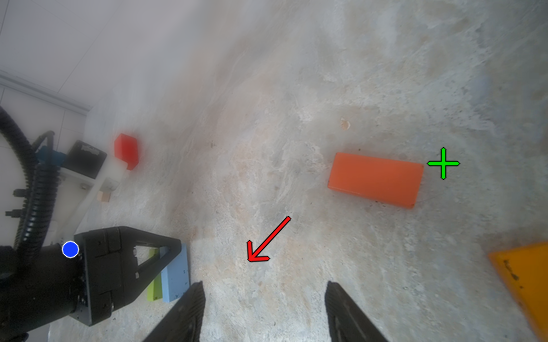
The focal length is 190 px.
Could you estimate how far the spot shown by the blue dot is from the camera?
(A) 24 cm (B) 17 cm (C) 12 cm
(B) 17 cm
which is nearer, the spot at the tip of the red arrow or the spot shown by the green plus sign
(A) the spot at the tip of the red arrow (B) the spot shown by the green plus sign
(B) the spot shown by the green plus sign
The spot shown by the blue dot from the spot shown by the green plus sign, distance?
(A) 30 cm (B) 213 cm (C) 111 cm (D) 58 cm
(A) 30 cm
